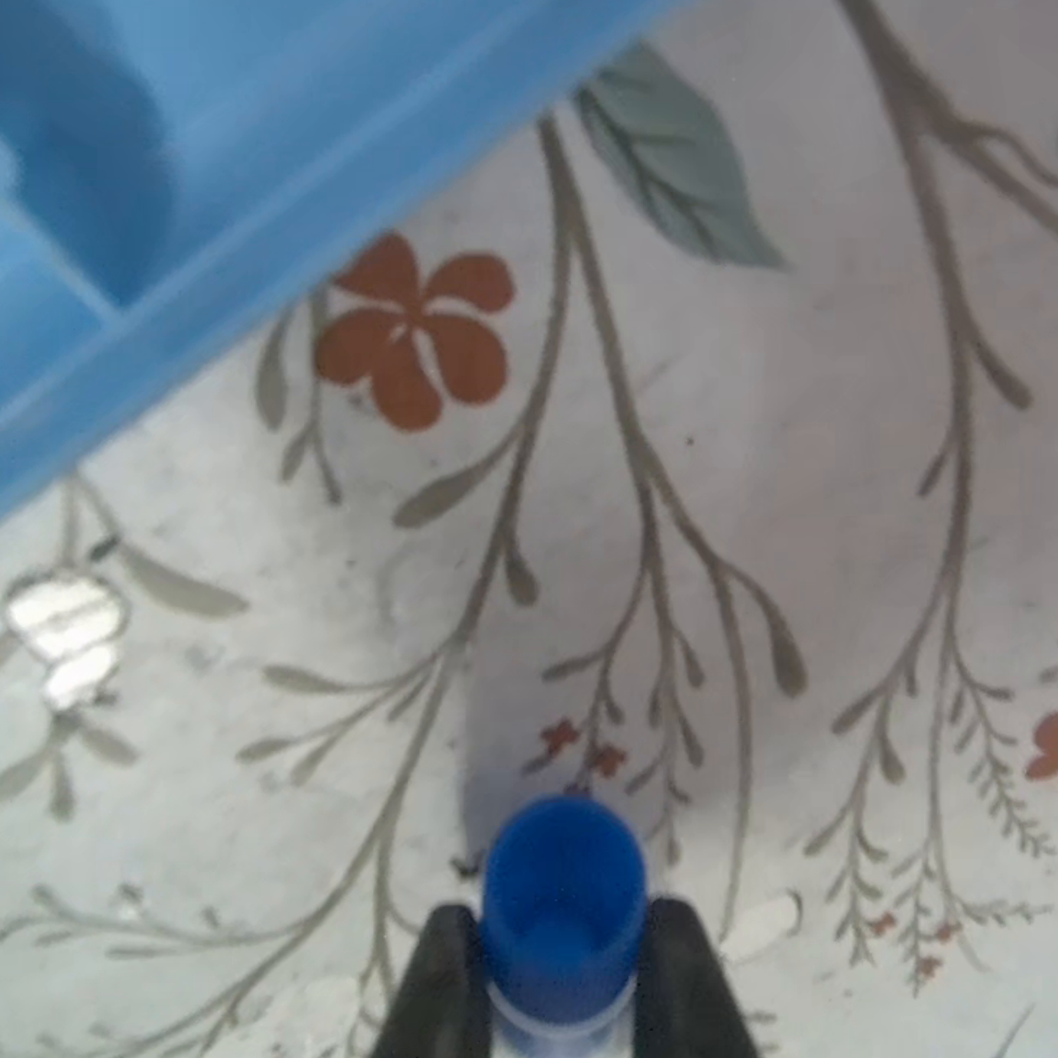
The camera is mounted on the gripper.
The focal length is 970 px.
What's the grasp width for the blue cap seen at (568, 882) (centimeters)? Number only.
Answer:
1.5
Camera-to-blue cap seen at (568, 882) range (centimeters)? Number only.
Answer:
9.0
